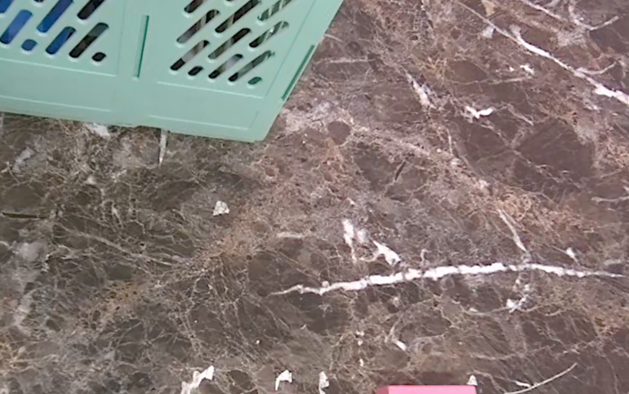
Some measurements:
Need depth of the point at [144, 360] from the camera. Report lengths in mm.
274 millimeters

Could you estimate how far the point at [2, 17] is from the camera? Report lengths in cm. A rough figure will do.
24 centimeters

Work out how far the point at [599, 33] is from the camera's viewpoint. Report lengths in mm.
536 millimeters

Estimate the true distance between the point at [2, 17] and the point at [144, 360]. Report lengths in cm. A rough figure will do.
16 centimeters

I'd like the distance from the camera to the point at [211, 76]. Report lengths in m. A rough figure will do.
0.30 meters

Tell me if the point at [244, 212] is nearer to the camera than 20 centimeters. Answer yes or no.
no

